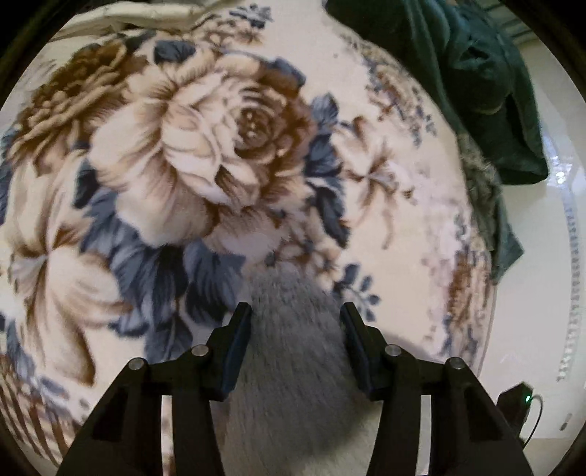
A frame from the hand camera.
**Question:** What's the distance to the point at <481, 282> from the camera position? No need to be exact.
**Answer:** Somewhere near 0.37 m.

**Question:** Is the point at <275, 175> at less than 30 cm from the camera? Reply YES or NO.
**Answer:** YES

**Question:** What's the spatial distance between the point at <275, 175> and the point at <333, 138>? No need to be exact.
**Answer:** The distance is about 0.08 m.

